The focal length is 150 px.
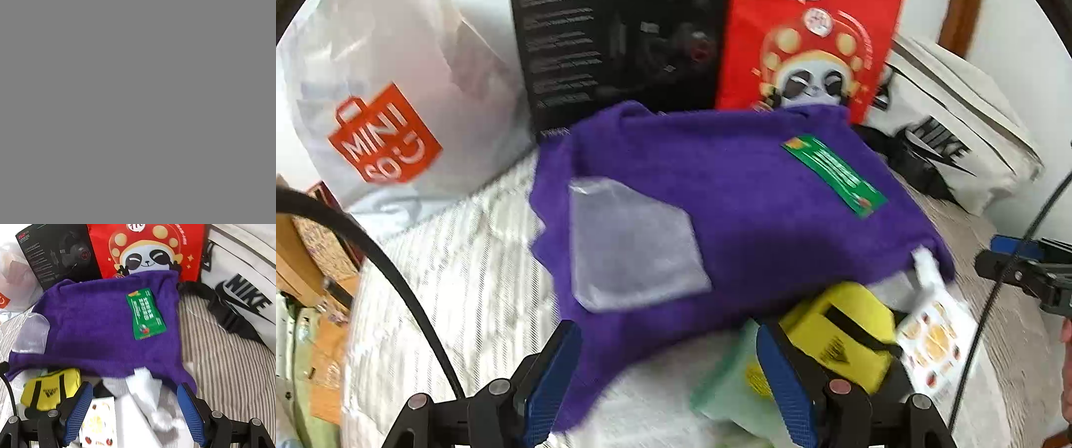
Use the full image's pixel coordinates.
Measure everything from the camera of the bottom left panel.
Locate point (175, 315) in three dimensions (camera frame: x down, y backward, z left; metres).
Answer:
(-0.034, -0.233, -0.060)

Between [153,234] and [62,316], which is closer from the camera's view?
[153,234]

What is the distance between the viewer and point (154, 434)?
13.6 centimetres

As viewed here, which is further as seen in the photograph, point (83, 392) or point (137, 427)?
point (137, 427)

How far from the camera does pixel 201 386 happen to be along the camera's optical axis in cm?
19.4

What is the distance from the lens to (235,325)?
8.85 inches

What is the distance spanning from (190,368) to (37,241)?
0.436 meters

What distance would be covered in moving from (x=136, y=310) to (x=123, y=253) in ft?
0.426

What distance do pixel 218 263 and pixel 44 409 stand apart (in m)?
0.382

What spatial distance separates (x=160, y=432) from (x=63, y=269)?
1.345ft

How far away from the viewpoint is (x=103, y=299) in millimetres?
327

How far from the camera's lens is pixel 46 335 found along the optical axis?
10.64 inches

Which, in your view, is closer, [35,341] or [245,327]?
[245,327]

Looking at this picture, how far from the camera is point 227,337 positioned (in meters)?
0.240

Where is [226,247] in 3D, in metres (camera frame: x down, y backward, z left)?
(-0.165, -0.198, -0.162)

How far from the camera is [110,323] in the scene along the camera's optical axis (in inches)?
10.99

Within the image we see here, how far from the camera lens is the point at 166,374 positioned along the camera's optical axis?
180 mm
